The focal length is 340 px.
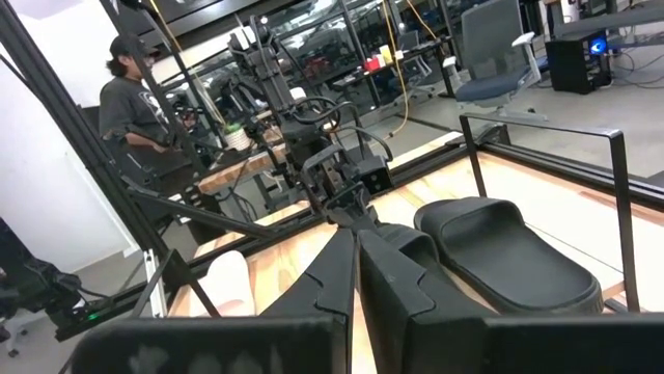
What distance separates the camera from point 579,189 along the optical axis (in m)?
0.491

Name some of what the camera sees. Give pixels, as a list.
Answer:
- person [131,99]

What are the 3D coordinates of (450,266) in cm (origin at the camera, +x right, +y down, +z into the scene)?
(12.6, 8.6, 35.0)

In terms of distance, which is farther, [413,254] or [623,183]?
[413,254]

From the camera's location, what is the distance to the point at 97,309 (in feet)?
2.445

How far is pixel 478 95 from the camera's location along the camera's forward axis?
2792mm

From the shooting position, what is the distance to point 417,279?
71 millimetres

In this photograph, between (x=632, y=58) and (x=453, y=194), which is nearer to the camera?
(x=453, y=194)

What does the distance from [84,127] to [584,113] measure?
3.248m

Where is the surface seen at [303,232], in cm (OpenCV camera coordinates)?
(-5.7, 10.5, 73.4)

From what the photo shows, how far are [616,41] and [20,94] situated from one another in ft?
18.088

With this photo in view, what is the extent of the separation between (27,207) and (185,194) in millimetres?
2785

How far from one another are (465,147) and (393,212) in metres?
0.251

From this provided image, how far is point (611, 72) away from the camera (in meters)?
3.012

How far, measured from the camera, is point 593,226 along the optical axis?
0.416 metres

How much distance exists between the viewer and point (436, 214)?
40.5cm

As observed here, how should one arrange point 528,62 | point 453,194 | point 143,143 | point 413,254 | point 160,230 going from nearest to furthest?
point 413,254 < point 453,194 < point 160,230 < point 143,143 < point 528,62

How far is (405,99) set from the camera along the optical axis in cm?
460.8
